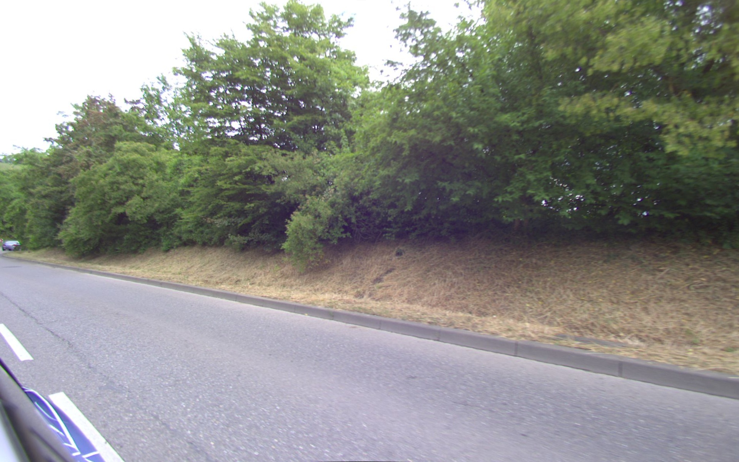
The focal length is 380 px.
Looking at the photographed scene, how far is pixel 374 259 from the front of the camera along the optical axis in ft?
30.7

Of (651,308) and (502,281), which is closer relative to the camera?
(651,308)

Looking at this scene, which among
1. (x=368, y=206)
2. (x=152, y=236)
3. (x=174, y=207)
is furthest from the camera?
(x=152, y=236)

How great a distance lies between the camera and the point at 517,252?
7.49m

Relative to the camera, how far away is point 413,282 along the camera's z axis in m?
7.86

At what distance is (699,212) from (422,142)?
470 cm

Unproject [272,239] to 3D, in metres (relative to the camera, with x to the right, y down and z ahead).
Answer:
(-2.86, 0.29, 12.03)

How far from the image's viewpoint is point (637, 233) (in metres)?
6.74

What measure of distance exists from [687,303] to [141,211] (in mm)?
18398

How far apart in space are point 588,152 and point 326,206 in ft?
17.1

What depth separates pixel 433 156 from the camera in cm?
705

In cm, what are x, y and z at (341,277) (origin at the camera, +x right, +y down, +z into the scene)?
(-52, 111, 917)

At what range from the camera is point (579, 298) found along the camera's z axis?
229 inches

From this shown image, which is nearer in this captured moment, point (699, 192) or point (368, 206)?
point (699, 192)

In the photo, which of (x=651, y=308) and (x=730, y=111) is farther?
(x=651, y=308)

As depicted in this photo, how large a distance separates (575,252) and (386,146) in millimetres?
3890

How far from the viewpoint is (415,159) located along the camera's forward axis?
6.54 metres

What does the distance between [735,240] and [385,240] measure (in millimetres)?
6679

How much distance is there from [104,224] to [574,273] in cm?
2312

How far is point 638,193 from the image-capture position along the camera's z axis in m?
6.30

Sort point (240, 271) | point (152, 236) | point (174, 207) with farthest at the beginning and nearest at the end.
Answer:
point (152, 236)
point (174, 207)
point (240, 271)

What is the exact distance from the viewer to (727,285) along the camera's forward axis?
203 inches

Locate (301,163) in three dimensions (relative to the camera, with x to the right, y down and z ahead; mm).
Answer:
(-1587, -1654, 9785)
